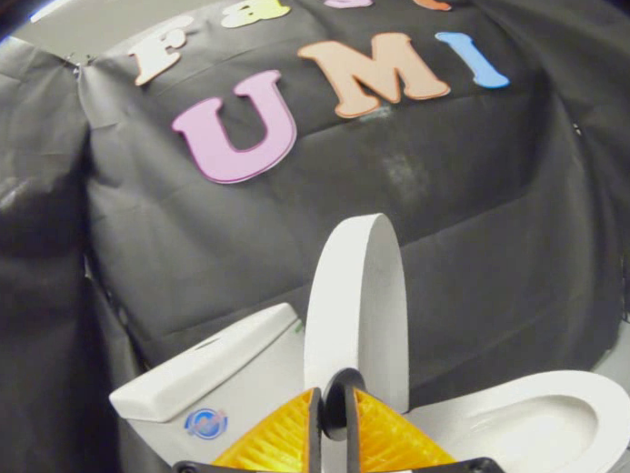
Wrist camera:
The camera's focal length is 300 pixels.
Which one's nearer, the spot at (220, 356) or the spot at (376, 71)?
The spot at (220, 356).
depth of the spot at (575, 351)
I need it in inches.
~23.0 in.
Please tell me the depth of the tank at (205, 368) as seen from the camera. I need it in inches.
~10.1 in.
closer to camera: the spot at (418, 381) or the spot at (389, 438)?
The spot at (389, 438).
